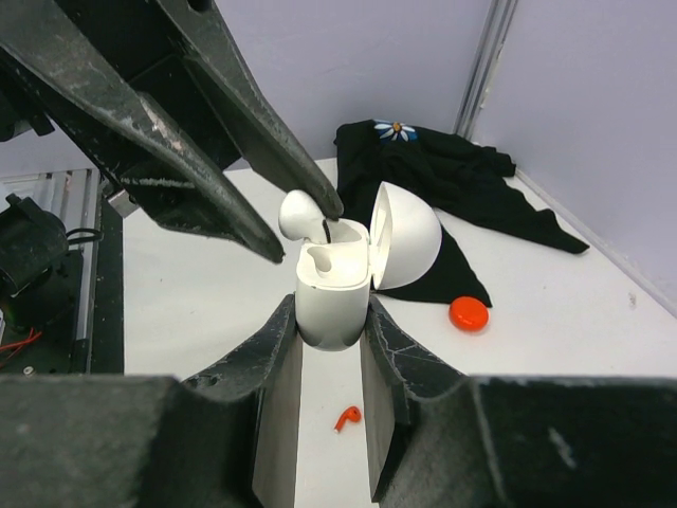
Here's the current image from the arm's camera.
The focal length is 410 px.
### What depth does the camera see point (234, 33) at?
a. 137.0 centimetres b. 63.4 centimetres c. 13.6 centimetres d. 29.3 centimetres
b

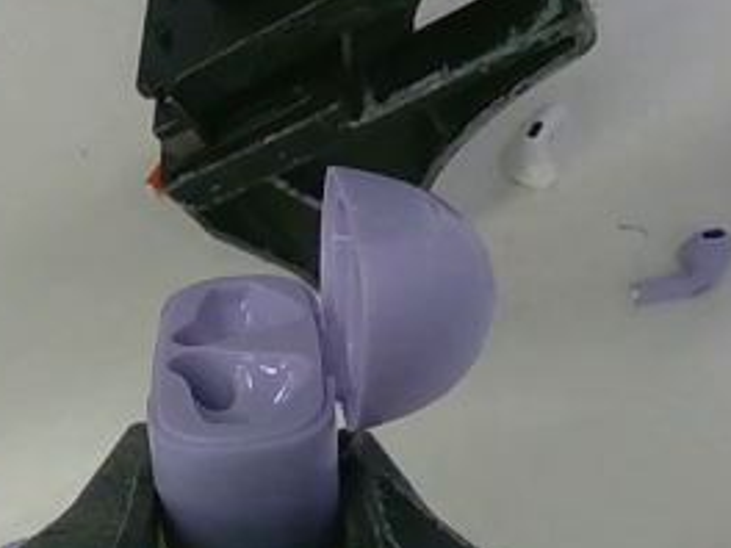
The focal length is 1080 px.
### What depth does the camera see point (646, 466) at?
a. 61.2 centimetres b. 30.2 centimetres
b

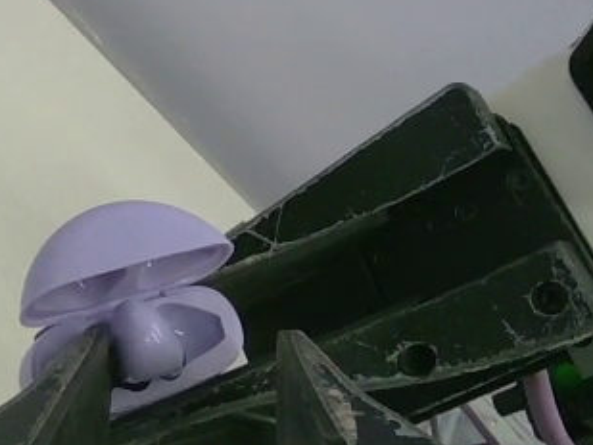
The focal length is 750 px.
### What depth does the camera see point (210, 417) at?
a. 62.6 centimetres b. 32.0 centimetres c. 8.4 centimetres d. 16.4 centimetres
d

